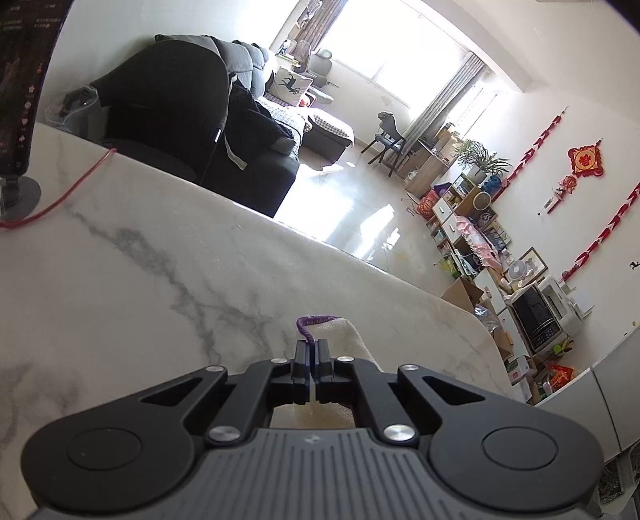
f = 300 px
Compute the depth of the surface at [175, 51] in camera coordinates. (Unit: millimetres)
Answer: around 668 millimetres
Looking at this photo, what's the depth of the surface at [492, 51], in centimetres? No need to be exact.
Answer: around 232 centimetres
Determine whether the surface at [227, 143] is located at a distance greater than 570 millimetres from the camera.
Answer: yes
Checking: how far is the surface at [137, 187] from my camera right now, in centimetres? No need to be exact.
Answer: around 27 centimetres
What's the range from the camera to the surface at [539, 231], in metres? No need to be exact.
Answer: around 1.98 metres
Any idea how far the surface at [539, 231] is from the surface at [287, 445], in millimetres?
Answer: around 2768 millimetres
